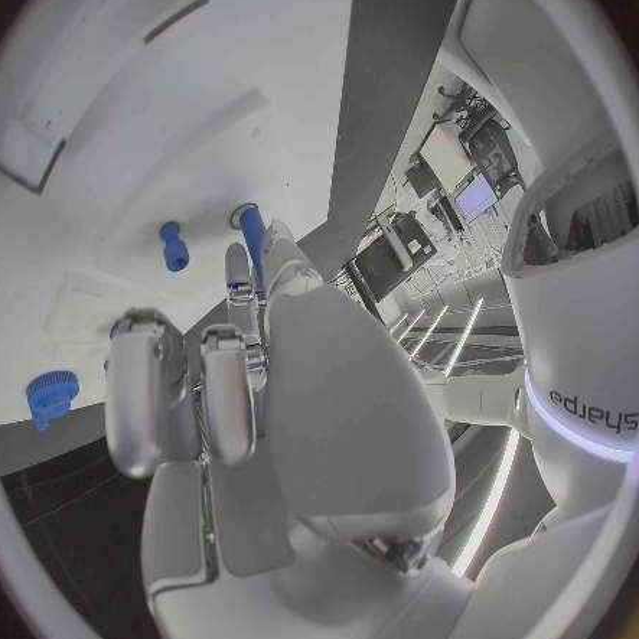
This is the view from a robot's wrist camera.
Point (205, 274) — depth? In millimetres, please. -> 151 mm
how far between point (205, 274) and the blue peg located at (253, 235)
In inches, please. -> 2.6 in
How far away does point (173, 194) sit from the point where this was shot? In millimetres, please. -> 72 mm
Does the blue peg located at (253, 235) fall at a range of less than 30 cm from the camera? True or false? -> true
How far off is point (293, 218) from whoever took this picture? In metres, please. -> 0.177 m
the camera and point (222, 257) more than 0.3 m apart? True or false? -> false
